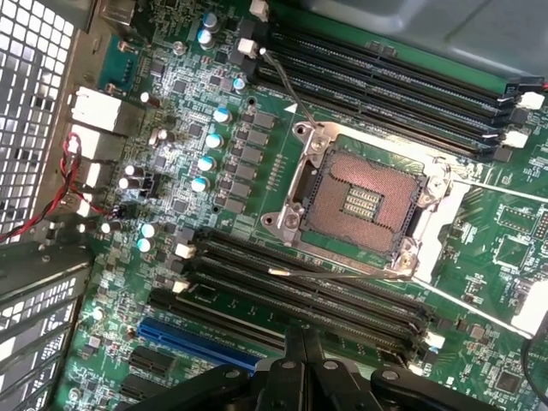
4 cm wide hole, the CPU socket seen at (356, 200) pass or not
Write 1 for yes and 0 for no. 0
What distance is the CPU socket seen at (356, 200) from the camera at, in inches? Around 8 in
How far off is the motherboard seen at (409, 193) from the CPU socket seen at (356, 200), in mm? Around 30 mm
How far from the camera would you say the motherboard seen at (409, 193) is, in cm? Around 19 cm
